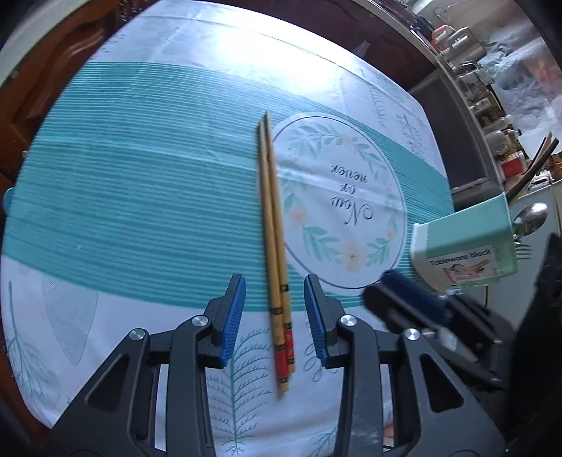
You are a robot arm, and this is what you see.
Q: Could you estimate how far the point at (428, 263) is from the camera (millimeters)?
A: Approximately 221 mm.
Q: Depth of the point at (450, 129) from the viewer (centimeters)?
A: Approximately 57.0 cm.
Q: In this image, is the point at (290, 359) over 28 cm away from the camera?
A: No.
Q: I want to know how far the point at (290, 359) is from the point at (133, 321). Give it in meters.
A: Approximately 0.129 m.
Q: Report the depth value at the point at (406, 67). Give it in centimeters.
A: Approximately 64.6 cm.
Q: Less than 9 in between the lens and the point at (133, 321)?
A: Yes.
